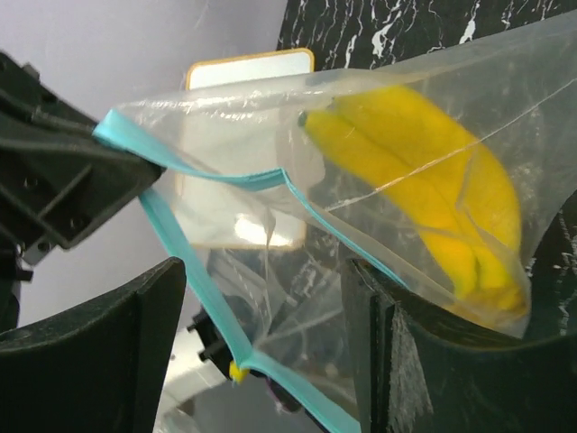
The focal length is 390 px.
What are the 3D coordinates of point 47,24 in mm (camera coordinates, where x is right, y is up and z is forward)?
(-338, 269, 541)

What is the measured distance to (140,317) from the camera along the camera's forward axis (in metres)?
0.10

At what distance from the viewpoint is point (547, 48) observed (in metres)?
0.33

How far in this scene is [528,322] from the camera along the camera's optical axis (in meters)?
0.32

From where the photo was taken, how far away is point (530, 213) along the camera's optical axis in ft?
1.07

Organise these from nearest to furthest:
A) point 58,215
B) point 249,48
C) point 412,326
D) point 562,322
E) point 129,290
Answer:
1. point 412,326
2. point 129,290
3. point 58,215
4. point 562,322
5. point 249,48

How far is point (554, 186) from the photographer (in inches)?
12.50

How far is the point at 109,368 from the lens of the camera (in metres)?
0.08

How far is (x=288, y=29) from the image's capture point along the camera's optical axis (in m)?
0.68

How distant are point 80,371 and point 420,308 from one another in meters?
0.07

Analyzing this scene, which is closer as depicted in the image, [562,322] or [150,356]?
[150,356]

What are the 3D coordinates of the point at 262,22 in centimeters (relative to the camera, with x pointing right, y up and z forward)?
(-4.7, 35.5, 71.3)

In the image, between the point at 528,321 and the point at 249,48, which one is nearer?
the point at 528,321

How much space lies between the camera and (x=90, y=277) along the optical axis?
66.0cm

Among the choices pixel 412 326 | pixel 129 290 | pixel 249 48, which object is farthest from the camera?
pixel 249 48

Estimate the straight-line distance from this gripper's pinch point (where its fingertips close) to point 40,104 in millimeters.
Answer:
150

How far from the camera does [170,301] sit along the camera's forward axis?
5.11 inches

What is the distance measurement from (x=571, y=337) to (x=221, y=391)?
26.87 inches

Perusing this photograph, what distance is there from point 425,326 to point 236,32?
2.344ft

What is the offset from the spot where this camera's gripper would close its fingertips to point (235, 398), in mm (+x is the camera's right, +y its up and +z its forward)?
(-77, -282, 491)

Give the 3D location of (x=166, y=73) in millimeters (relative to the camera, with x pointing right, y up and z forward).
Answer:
(-202, 237, 645)

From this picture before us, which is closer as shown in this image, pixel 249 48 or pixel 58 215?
pixel 58 215

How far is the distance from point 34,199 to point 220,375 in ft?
1.02

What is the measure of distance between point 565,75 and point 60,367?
1.304 ft

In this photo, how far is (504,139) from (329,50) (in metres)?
0.33

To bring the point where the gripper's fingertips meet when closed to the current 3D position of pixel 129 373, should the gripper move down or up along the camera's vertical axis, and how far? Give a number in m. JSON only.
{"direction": "down", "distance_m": 0.019}

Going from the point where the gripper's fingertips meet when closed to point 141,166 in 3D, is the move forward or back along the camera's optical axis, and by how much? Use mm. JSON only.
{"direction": "forward", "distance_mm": 26}
